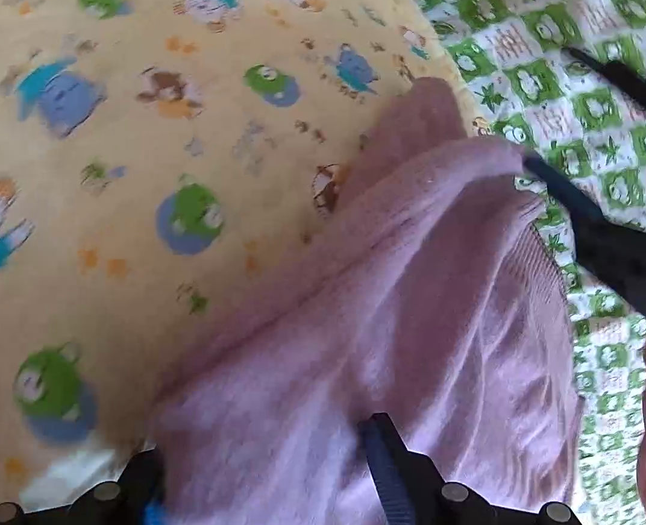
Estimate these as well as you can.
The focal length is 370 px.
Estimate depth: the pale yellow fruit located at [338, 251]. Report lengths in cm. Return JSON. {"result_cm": null}
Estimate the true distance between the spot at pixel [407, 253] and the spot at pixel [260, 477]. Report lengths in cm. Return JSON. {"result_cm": 9.6}
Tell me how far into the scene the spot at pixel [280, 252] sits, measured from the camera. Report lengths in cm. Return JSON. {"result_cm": 15.8}
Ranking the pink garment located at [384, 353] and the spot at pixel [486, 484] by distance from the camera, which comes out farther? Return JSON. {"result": "spot at pixel [486, 484]"}
